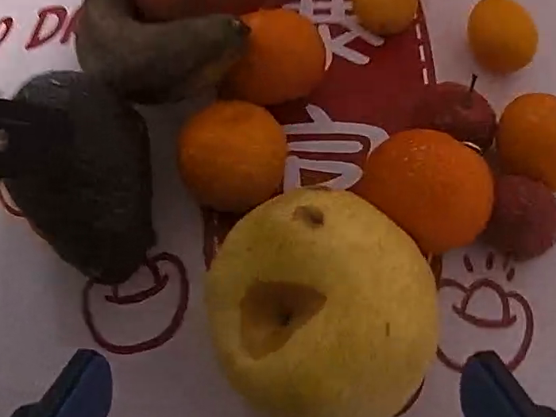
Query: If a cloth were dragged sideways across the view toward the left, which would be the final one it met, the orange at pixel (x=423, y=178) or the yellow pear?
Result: the yellow pear
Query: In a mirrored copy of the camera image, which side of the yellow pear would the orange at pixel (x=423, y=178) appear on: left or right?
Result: left
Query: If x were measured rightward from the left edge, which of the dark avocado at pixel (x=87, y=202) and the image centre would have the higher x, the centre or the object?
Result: the centre
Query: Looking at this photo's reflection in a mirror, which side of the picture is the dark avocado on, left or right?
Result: right
